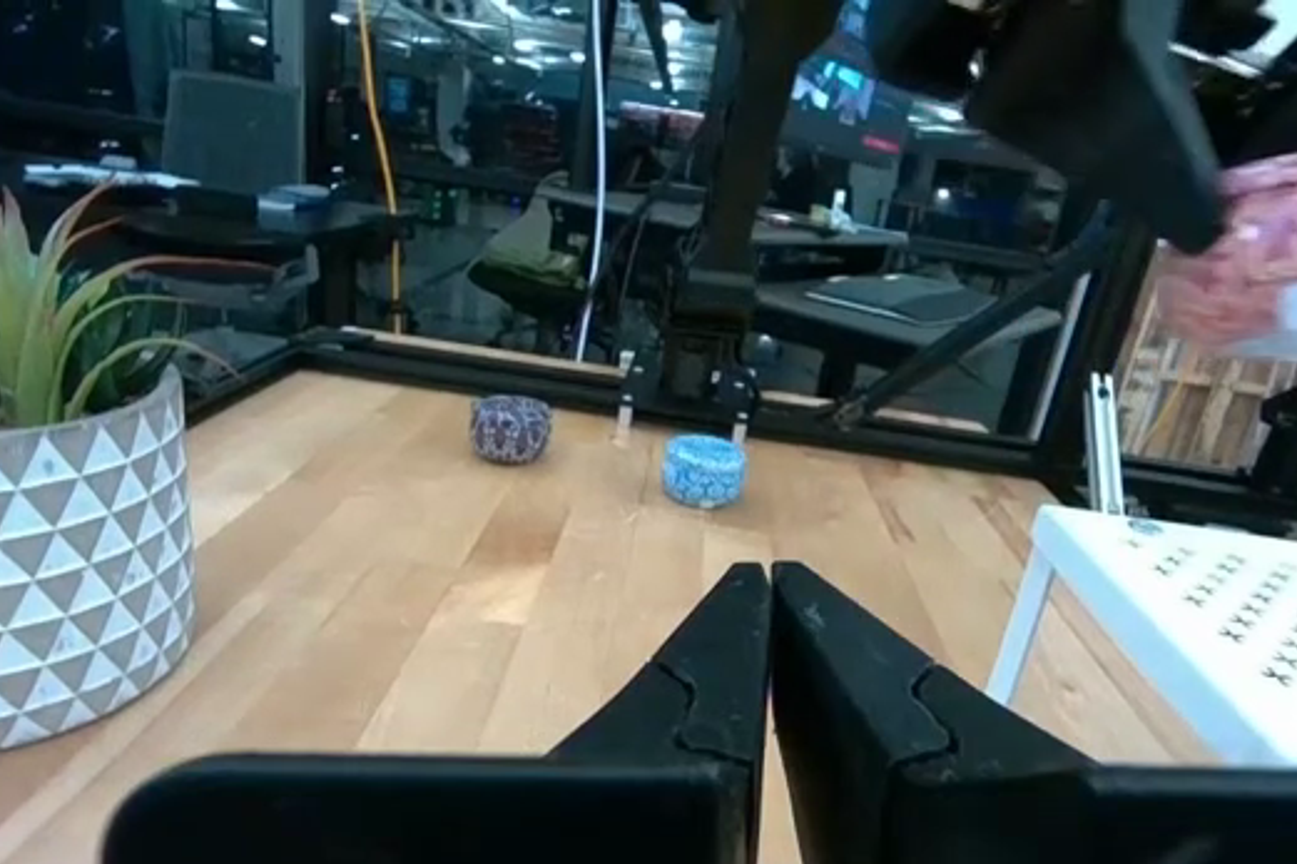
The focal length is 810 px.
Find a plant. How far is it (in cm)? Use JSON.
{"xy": [23, 322], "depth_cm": 27.6}
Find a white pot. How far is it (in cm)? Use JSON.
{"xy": [36, 514], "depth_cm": 27.4}
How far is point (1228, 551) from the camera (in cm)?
24.8
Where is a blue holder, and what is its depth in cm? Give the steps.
Location: (705, 459)
Opposite edges: (663, 473), (745, 473)
Size in pixels = 745 - 663 = 82 px
Physical size ≈ 6.1 cm
Depth = focal length × physical size / size in pixels = 810 × 6.1 / 82 = 60.3 cm
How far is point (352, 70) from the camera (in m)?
3.193
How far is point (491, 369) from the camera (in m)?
0.808
